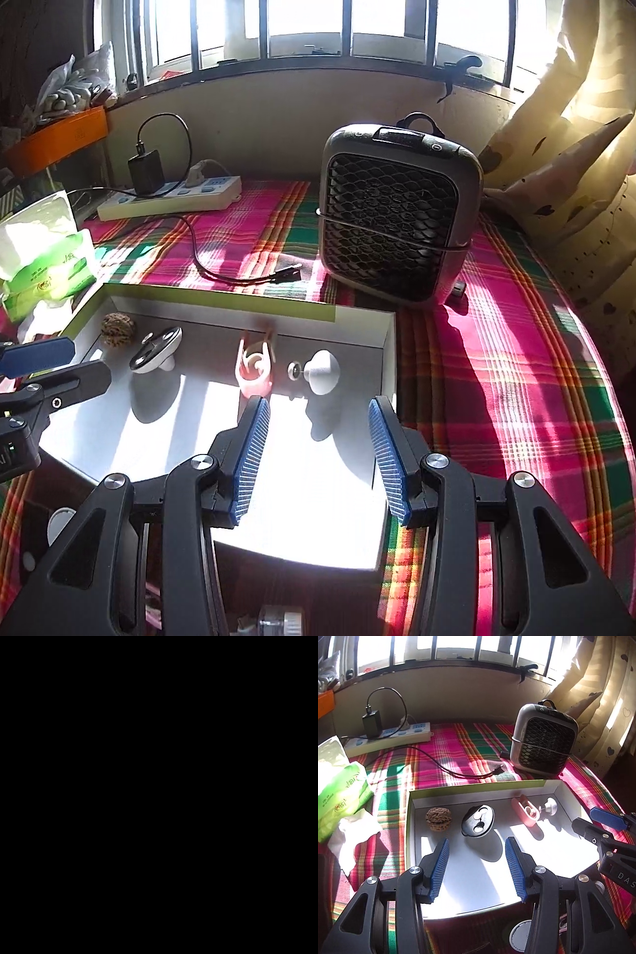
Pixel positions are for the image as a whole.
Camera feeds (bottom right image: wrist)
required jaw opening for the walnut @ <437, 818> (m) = 0.031
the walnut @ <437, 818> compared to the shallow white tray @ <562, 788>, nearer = walnut
